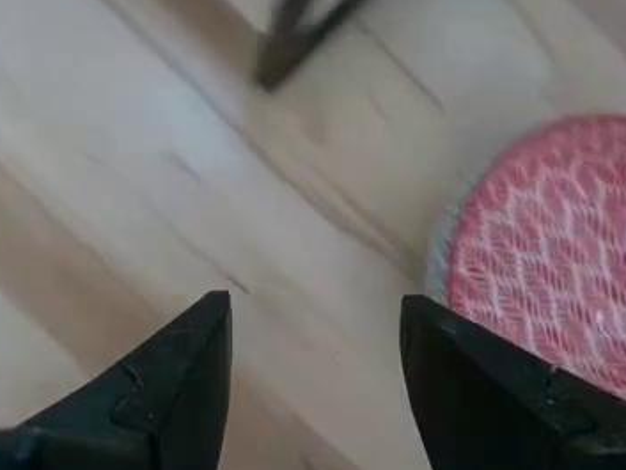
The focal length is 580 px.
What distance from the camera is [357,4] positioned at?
24.8 cm

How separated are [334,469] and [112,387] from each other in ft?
0.656

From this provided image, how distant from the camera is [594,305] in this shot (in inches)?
8.46

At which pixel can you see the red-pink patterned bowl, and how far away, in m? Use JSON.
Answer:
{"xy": [603, 259], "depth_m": 0.215}

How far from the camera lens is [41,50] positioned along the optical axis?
0.730 feet

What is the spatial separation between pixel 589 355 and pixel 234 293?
0.134m

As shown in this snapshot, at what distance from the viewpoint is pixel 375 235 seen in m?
0.251

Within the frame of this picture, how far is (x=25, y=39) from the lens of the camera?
221 millimetres

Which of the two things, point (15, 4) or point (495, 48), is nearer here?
point (15, 4)

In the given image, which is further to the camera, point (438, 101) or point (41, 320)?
point (438, 101)

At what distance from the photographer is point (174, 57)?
233 millimetres

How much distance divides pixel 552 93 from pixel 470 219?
0.314ft

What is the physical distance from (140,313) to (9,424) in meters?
0.067

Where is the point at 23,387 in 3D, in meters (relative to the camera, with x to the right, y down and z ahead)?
(-0.115, 0.061, 0.222)

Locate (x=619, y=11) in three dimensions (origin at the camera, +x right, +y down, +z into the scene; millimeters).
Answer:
(139, -102, 272)

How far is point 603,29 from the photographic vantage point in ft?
0.887

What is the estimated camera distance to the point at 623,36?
0.893ft
